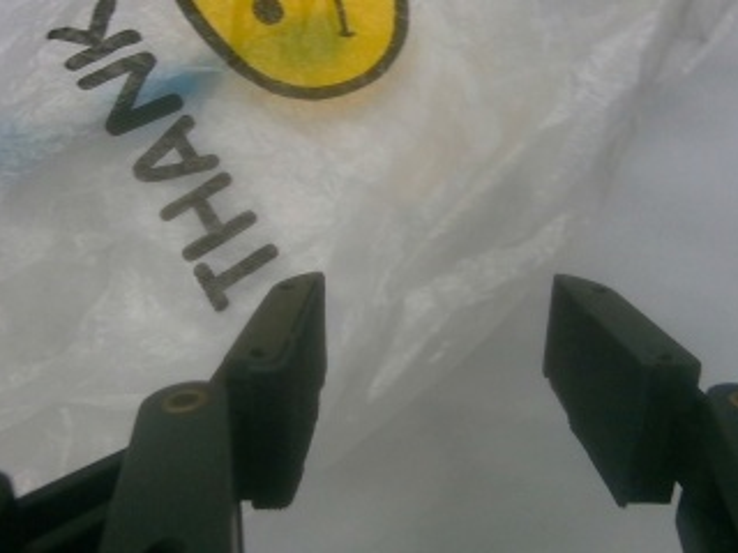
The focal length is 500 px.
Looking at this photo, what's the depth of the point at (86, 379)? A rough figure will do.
That's 17 cm.

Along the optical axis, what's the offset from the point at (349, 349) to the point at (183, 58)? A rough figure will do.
7 cm more distance.

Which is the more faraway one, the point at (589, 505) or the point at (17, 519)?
Farther: the point at (589, 505)

